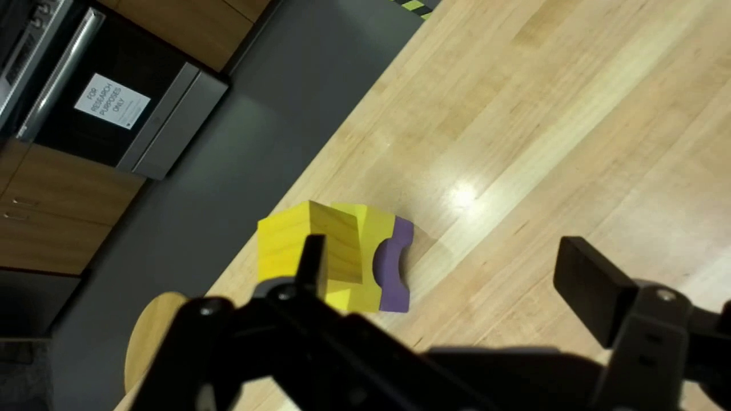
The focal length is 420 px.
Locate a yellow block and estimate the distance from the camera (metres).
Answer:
(370, 228), 0.306 metres

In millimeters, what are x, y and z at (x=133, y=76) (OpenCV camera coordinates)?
(-1210, -671, 2182)

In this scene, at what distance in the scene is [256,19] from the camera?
2.38 metres

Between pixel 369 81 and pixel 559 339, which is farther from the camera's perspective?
pixel 369 81

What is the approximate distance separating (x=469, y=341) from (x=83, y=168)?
8.996 ft

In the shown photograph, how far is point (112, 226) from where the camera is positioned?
9.620ft

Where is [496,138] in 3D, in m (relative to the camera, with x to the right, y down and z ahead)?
(0.107, -0.055, 0.342)

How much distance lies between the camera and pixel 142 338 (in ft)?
3.94

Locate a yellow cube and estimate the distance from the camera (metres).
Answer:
[283, 242], 0.273 metres

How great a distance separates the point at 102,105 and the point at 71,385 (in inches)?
79.66

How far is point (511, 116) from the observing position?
34.0cm

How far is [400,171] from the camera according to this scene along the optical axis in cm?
39.3

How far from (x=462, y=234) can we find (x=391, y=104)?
15.9cm

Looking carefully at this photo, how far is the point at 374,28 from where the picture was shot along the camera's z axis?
6.575 ft

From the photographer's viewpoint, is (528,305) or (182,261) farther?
(182,261)

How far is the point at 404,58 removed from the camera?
1.402ft

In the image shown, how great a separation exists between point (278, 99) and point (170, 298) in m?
1.45

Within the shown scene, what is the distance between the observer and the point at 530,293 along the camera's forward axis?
11.62 inches

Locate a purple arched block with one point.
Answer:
(395, 274)

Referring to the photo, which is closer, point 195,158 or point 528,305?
point 528,305
